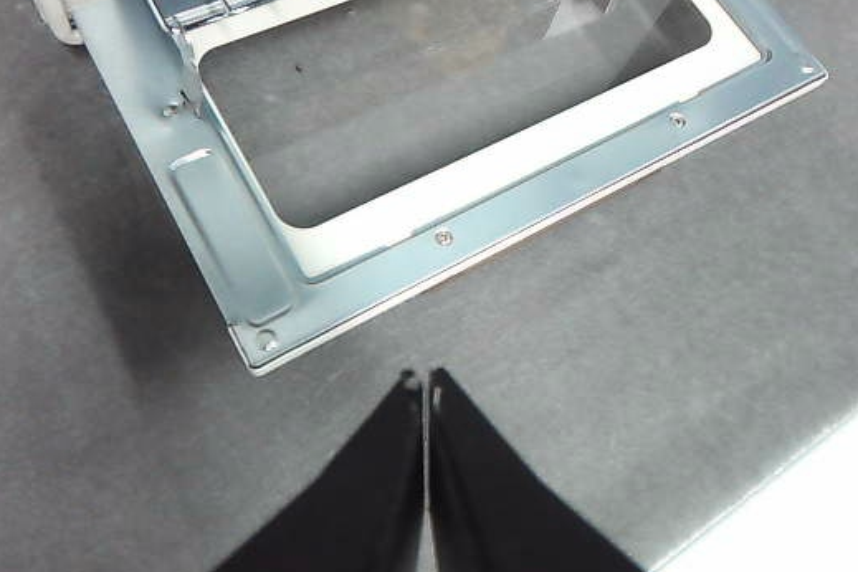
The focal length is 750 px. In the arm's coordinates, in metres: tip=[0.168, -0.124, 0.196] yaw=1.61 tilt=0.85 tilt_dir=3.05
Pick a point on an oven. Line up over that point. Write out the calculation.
Oven: at (514, 187)
Going straight down, the gripper lands at: (364, 516)
Gap right in the picture ≈ 0.052 m
Gap up in the picture ≈ 0.116 m
Picture right, in the arm's axes = (cos(yaw), sin(yaw)) = (cos(1.61), sin(1.61)) = (-0.039, 0.999)
Picture up, in the arm's axes = (-sin(yaw), cos(yaw)) = (-0.999, -0.039)
Move = gap right × picture right + gap up × picture up = 0.052 × (-0.039, 0.999) + 0.116 × (-0.999, -0.039) = (-0.118, 0.047) m
New position = tip + move = (0.168, -0.124) + (-0.118, 0.047) = (0.050, -0.077) m
Length of the move = √((-0.118)² + 0.047²) = 0.127 m
Already lined up (within 0.02 m)? 0.127 ≥ 0.02, so no
